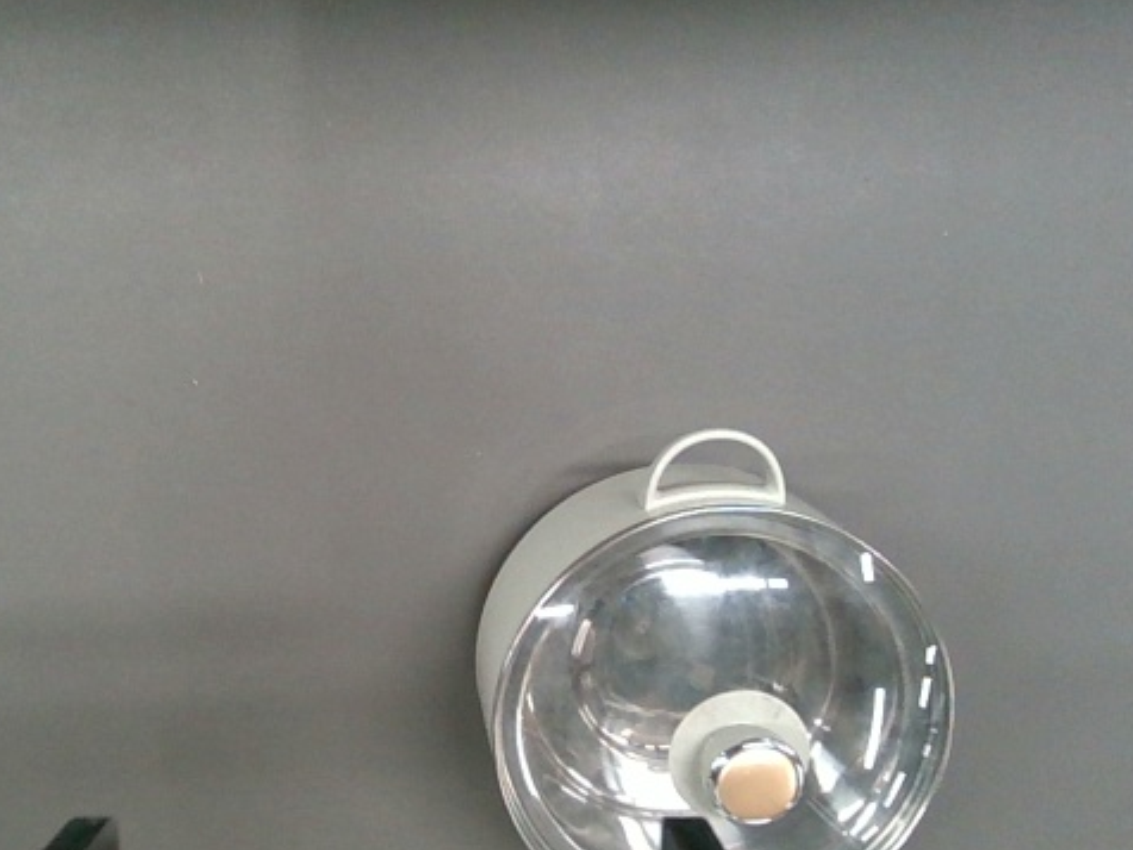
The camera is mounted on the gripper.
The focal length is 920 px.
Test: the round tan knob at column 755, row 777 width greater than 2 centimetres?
Yep.
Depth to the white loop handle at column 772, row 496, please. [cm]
46.7
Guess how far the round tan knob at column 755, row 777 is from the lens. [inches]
16.6
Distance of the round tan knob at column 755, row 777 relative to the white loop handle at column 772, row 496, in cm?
14.0
